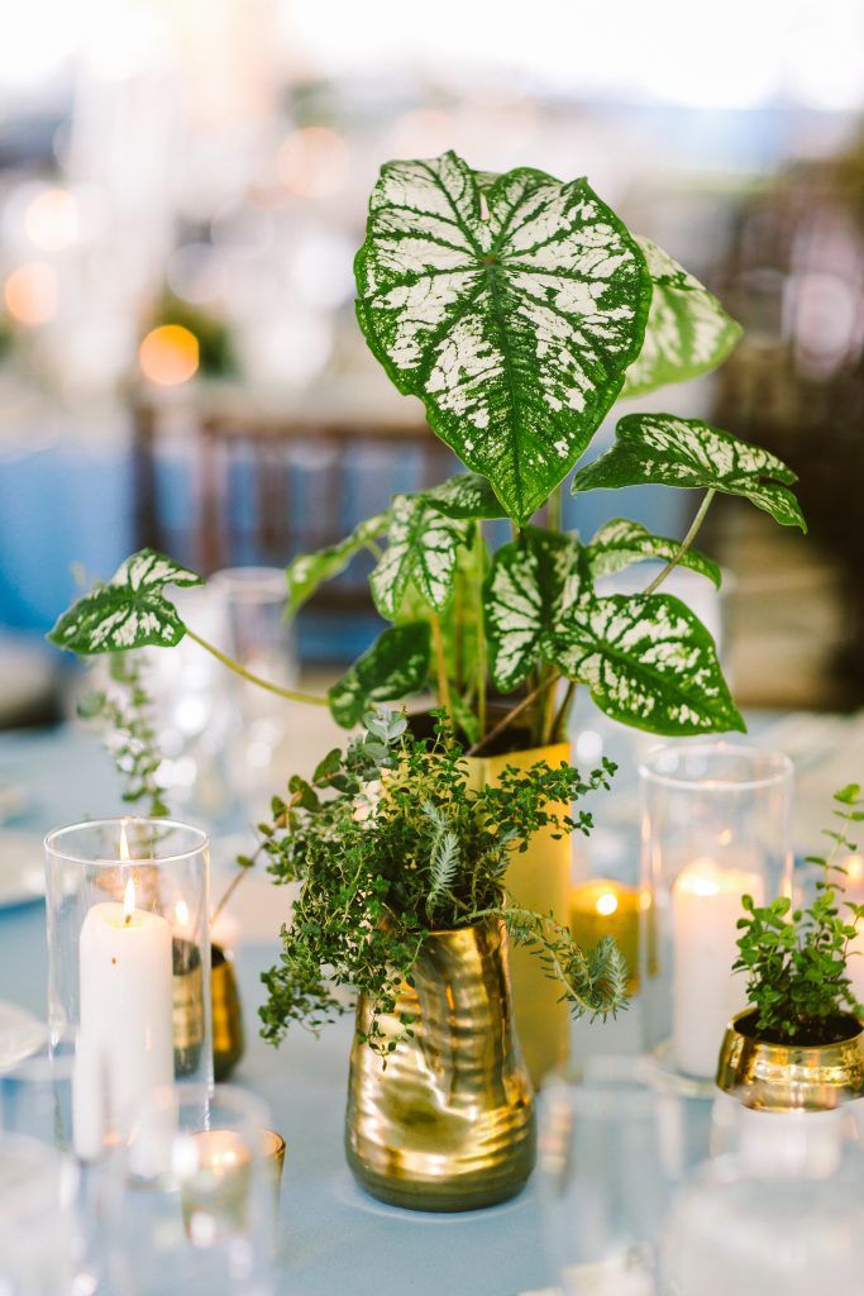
Prompt: At what distance from the camera does the gold votive holder at [225, 1015] appear?
1. 38.2 centimeters 2. 69.2 centimeters 3. 125.5 centimeters
Response: 3.

Prompt: How big is the gold vase at [538, 896] along its longest side?
1. 16.8 centimeters 2. 11.3 centimeters
Response: 1.

Prompt: Measure longest side of the white pillar candle at [122, 1018].
1. 12.5 centimeters 2. 21.4 centimeters
Response: 1.

Prompt: how wide the white pillar candle at [122, 1018] is?
1. 4.1 centimeters 2. 8.4 centimeters 3. 5.9 centimeters
Response: 1.

Prompt: From end to end, how long is the gold votive holder at [225, 1015]?
1. 3.0 centimeters 2. 4.5 centimeters 3. 6.8 centimeters
Response: 3.

